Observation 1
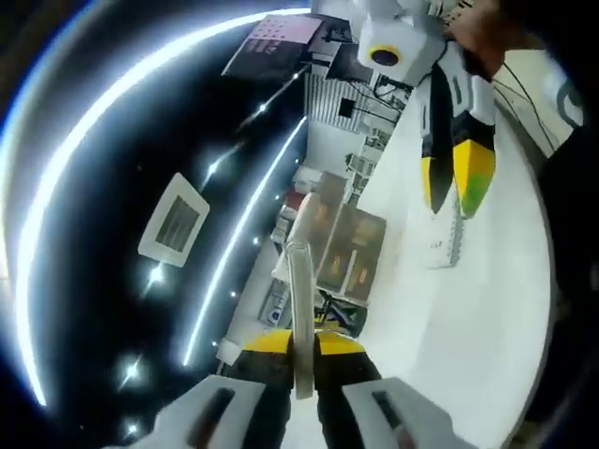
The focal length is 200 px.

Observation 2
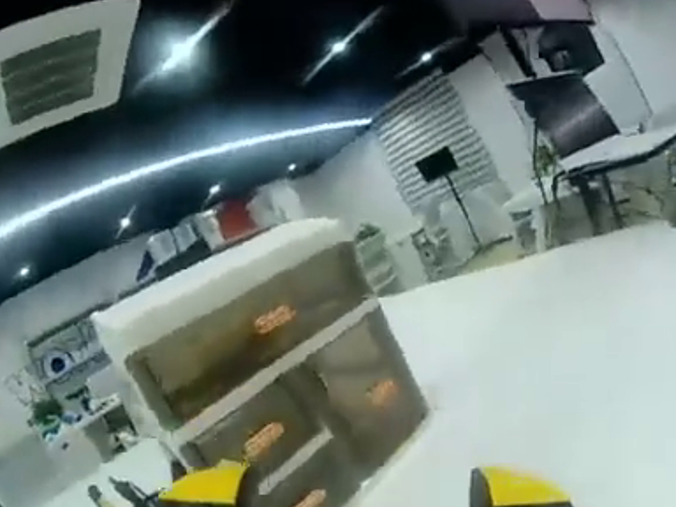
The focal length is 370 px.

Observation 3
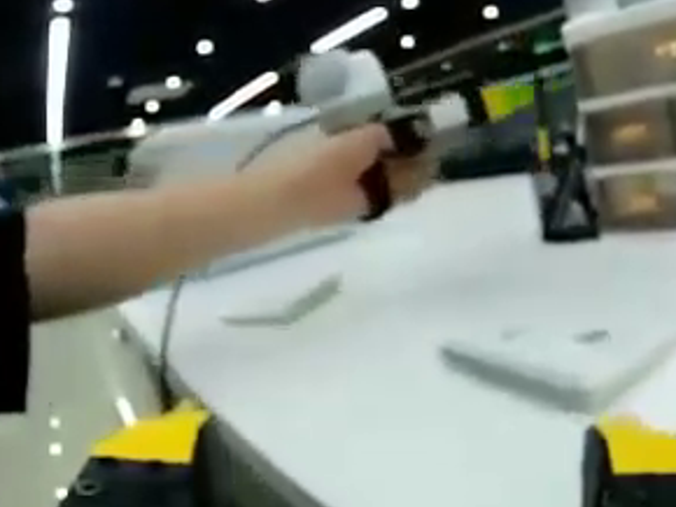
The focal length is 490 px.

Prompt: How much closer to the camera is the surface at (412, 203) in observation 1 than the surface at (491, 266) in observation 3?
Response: 11.5 cm

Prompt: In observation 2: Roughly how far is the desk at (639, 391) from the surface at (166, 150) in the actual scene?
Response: About 409.1 cm

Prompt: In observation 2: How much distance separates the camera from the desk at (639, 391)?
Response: About 21.1 cm

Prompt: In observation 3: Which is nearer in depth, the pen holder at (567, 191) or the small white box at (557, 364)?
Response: The small white box

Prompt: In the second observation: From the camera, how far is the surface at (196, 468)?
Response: About 21.4 cm

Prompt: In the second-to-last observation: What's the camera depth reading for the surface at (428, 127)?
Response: About 497.3 cm

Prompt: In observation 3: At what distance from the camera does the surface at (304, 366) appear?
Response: About 33.8 cm

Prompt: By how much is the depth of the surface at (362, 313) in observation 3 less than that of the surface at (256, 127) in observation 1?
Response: 285.4 cm

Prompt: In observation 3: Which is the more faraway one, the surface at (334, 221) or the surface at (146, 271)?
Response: The surface at (334, 221)

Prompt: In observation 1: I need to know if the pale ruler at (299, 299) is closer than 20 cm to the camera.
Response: Yep

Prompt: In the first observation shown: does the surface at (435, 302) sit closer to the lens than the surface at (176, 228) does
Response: Yep

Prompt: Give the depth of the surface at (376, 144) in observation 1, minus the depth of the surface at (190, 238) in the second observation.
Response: -118.5 cm

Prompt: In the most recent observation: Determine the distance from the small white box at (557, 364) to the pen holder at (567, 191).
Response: About 33.4 cm

